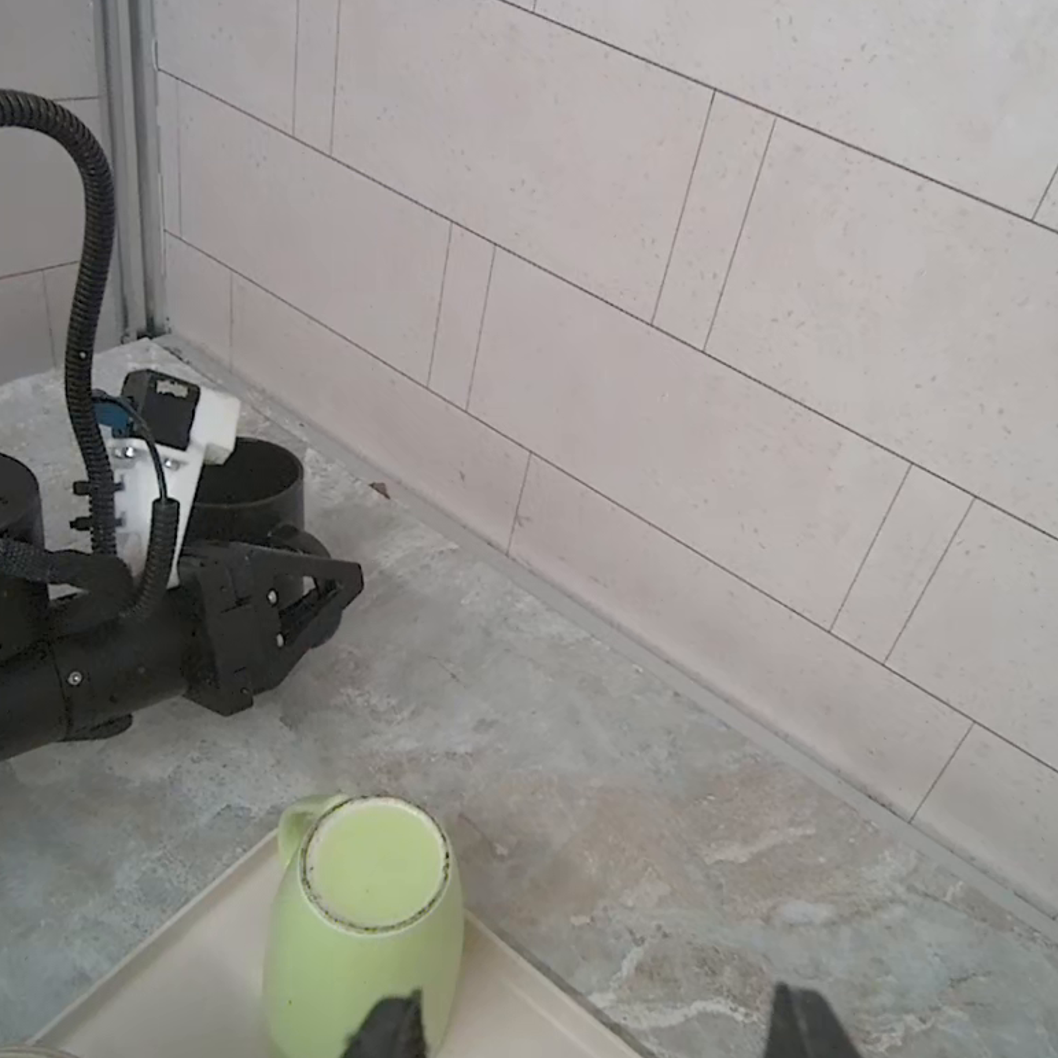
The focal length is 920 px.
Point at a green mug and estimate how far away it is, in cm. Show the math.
Pixel: (365, 917)
Edge pixels: (268, 942), (461, 954)
Apparent size = sqrt((461 - 268)**2 + (954 - 942)**2) = 193 px
True size ~ 7.5 cm
Depth = focal length * true size / apparent size = 920 * 7.5 / 193 = 35.8 cm
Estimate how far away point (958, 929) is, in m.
0.534
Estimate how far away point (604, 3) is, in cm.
50.8
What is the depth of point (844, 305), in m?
0.499
